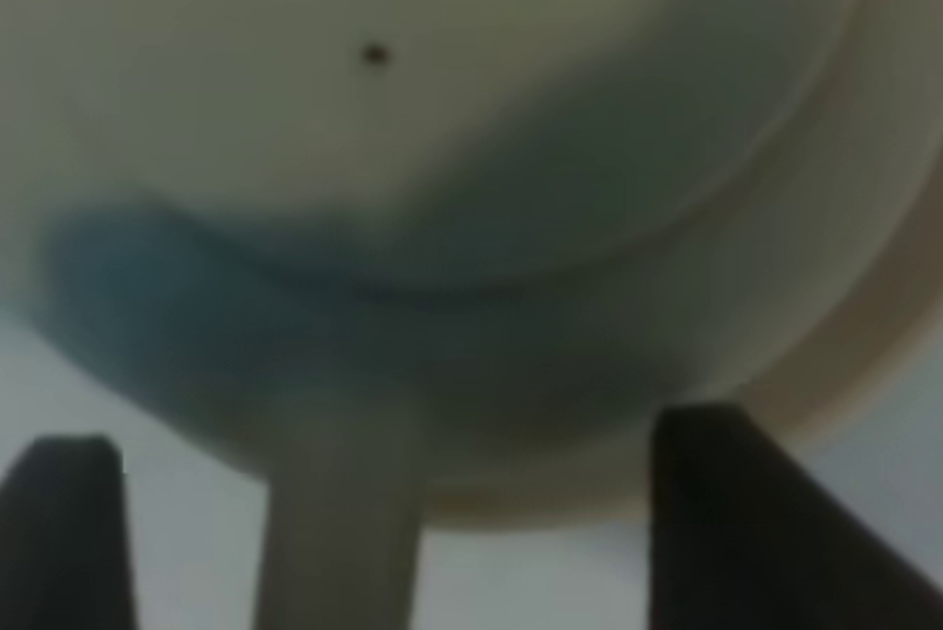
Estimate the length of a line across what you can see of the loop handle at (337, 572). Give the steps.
Physical size ≈ 1.0 cm
Endpoints: (265, 566), (412, 580)
Size in the image = √((412 - 265)² + (580 - 566)²) = 148 px
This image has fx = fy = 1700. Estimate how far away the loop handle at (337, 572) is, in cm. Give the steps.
Distance from the camera = focal length · physical size / size in the image = 1700 · 1.0 / 148 = 11.5 cm
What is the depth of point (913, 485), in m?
0.169
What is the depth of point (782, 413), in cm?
16.5
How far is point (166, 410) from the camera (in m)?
0.122
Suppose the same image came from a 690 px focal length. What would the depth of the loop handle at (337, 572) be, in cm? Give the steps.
Distance from the camera = focal length · physical size / size in the image = 690 · 1.0 / 148 = 4.7 cm
